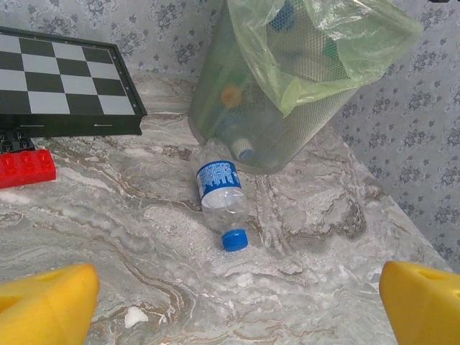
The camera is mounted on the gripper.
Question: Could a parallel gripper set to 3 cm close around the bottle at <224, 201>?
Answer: no

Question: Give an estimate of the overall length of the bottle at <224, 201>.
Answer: about 14.9 cm

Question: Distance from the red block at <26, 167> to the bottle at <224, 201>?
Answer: about 22.0 cm

